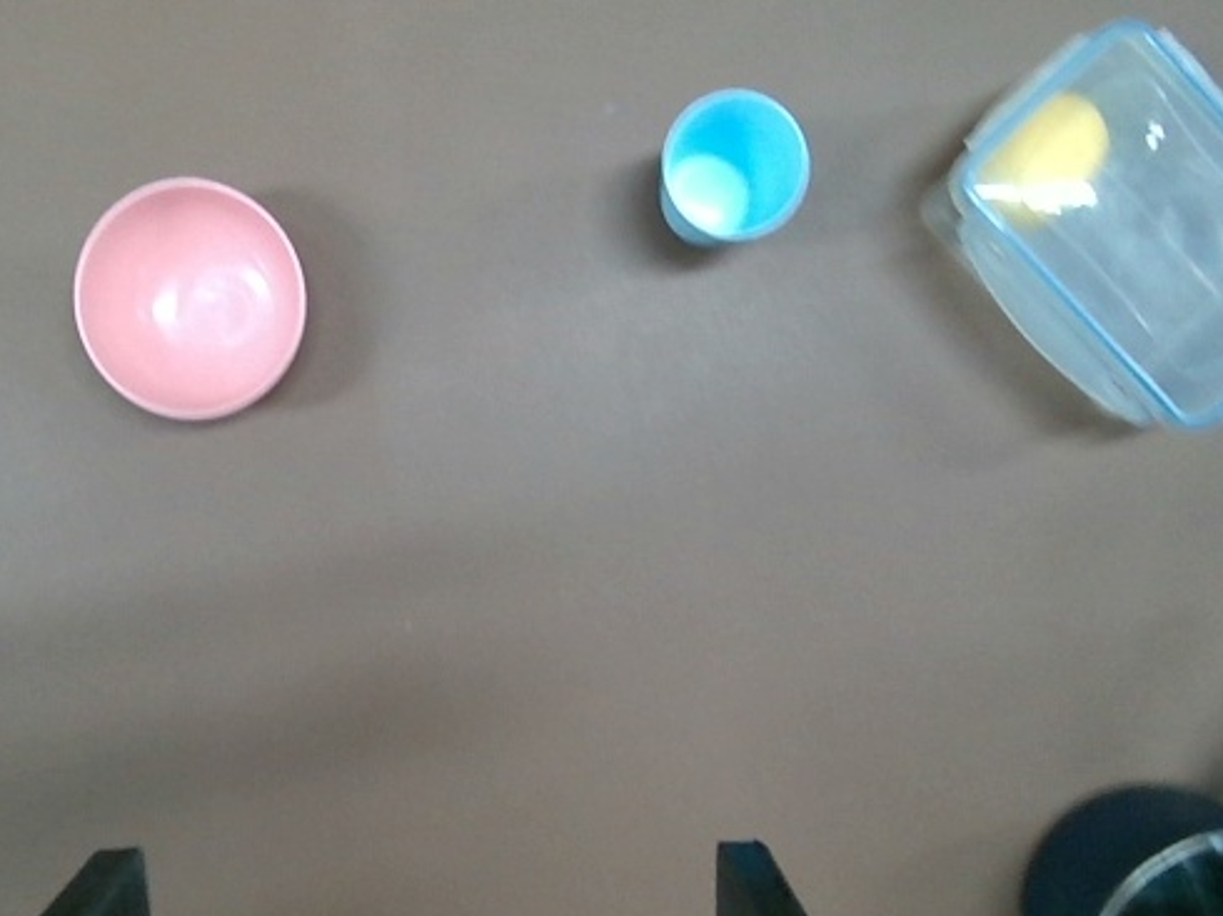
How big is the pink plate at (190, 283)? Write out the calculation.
Real size ≈ 14.0 cm
Edge pixels: (190, 178), (190, 418)
Size in the image = 418 - 178 = 240 px
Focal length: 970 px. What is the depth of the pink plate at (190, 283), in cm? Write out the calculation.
Depth = focal length · real size / size in the image = 970 · 14.0 / 240 = 56.6 cm
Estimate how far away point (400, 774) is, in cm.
62.8
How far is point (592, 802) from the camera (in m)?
0.63
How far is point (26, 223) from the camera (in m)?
0.61
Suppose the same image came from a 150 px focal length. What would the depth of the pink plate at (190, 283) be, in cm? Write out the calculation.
Depth = focal length · real size / size in the image = 150 · 14.0 / 240 = 8.8 cm
